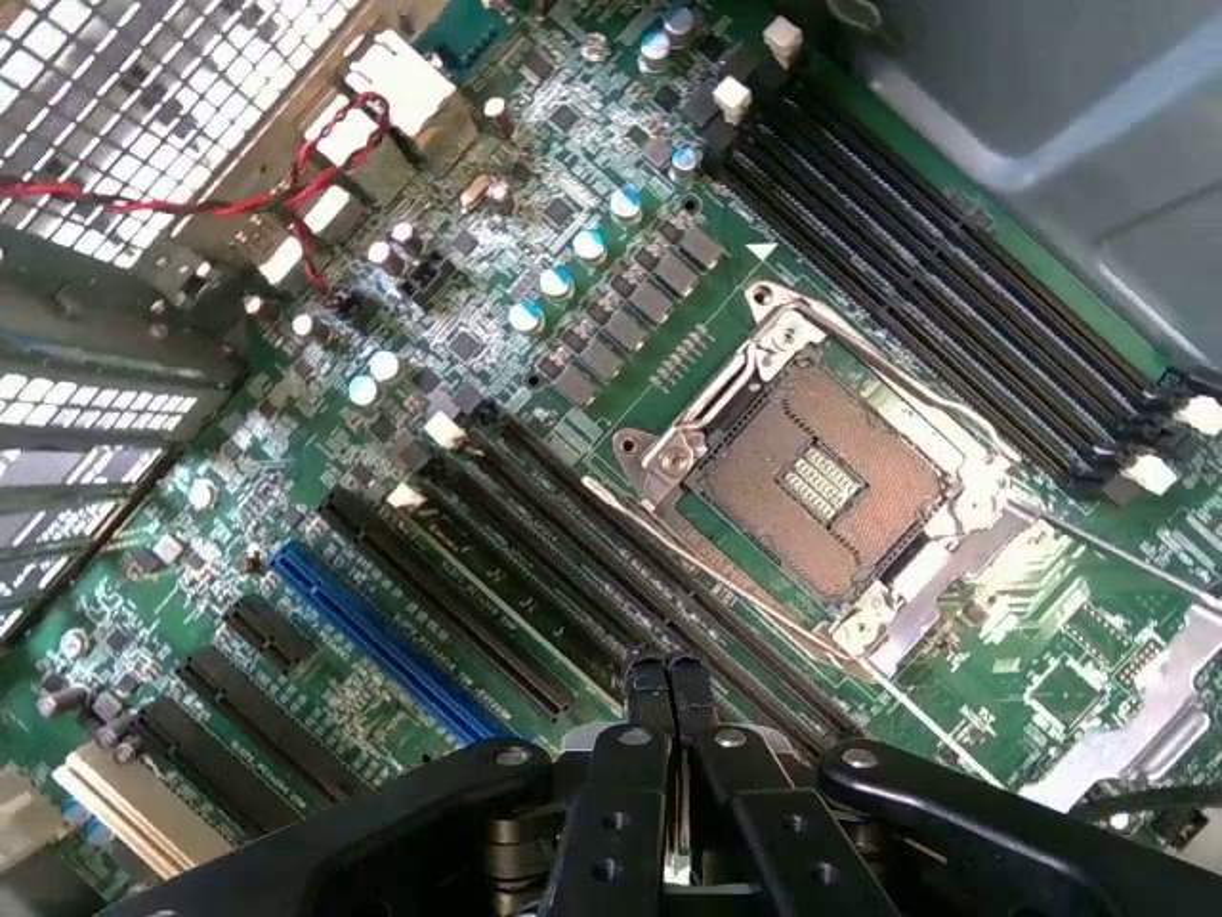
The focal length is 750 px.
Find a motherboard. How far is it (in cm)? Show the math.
Position in the image: (680, 362)
Endpoints: (178, 460), (1178, 366)
Size in pixels = sqrt((1178 - 178)^2 + (460 - 366)^2) = 1004 px
True size: about 28.0 cm
Distance from the camera = focal length * true size / size in pixels = 750 * 28.0 / 1004 = 20.9 cm
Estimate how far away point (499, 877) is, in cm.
9.8
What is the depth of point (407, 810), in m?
0.089
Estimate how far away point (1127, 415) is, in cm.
20.3
